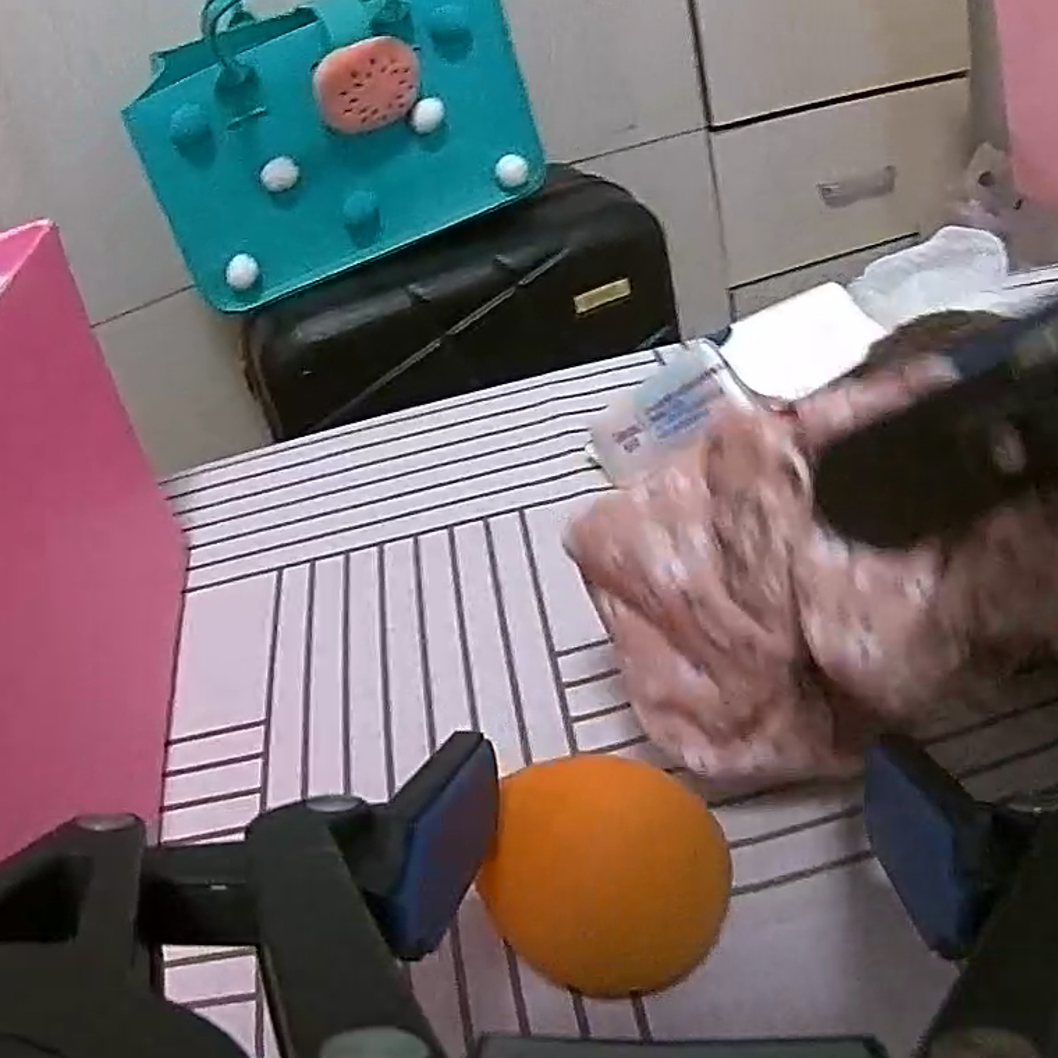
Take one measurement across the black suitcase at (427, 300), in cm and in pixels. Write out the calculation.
Actual size ≈ 35.0 cm
Opposite edges: (242, 347), (665, 241)
Size in pixels = sqrt((665 - 242)^2 + (347 - 241)^2) = 436 px
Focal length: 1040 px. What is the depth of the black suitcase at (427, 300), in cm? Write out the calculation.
Depth = focal length * actual size / size in pixels = 1040 * 35.0 / 436 = 83.5 cm
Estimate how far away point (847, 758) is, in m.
0.186
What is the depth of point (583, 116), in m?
0.969
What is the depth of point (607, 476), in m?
0.292
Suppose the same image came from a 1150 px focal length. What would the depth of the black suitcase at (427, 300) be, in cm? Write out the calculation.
Depth = focal length * actual size / size in pixels = 1150 * 35.0 / 436 = 92.3 cm
